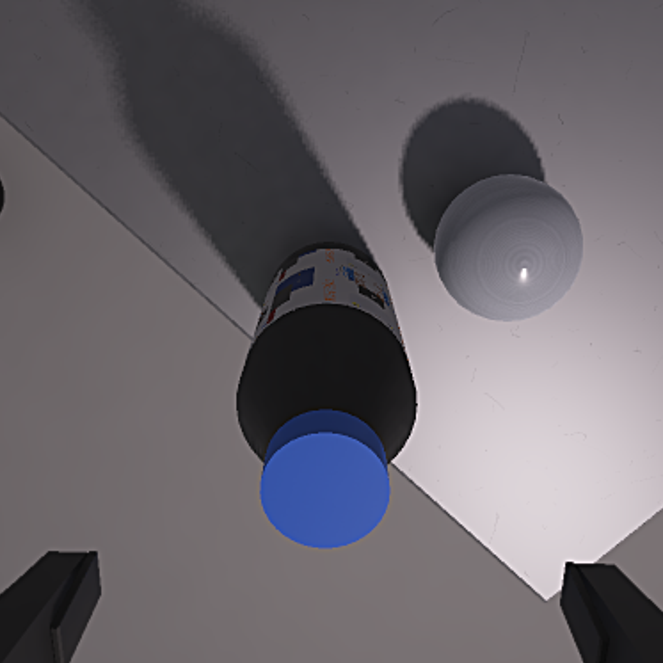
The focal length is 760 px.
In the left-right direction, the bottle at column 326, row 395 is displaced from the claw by 0.2 centimeters to the left.
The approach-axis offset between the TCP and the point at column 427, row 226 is 21.7 centimeters.
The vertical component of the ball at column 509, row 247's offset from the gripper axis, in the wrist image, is 1.8 centimeters up.
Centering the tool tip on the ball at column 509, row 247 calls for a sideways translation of 6.1 centimeters to the right.
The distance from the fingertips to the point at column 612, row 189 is 24.9 centimeters.
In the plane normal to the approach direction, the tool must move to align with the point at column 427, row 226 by 3.8 centimeters to the right and 1.5 centimeters up.
